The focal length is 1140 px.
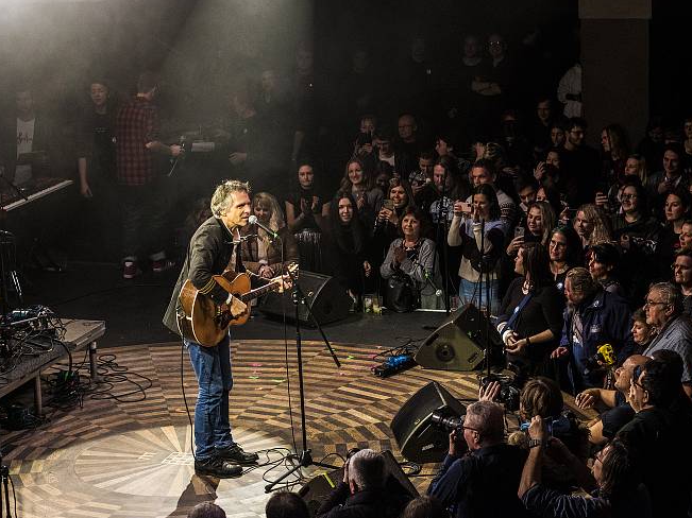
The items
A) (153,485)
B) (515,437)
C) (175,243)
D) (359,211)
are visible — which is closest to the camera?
(515,437)

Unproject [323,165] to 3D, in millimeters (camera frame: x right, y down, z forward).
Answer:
(-234, -988, 11933)

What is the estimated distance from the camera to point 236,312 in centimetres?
679

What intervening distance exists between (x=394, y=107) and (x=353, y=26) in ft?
5.14

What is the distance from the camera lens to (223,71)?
13591 millimetres

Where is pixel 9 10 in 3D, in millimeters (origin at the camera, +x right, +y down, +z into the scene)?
(-3787, -2802, 12823)

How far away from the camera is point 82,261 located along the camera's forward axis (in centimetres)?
1289

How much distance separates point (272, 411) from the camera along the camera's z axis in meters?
8.08

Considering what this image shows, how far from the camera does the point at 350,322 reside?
33.6ft

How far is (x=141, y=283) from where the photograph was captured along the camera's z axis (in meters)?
11.8

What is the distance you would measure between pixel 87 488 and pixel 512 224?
15.3ft

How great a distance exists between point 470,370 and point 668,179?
2633 mm

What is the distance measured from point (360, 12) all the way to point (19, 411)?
7.74 m

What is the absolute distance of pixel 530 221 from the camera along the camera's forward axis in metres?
9.23

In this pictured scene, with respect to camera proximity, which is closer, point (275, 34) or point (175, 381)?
point (175, 381)

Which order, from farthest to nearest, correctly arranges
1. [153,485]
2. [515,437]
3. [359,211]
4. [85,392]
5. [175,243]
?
[175,243]
[359,211]
[85,392]
[153,485]
[515,437]

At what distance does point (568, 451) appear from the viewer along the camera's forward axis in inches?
200

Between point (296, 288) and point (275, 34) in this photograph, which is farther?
point (275, 34)

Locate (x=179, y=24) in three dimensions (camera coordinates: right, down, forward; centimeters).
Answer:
(-197, -277, 1344)

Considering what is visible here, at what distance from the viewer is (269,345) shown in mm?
9607

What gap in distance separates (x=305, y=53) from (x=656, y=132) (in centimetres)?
412

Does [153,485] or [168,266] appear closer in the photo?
[153,485]

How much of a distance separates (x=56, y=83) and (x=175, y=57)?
142 cm
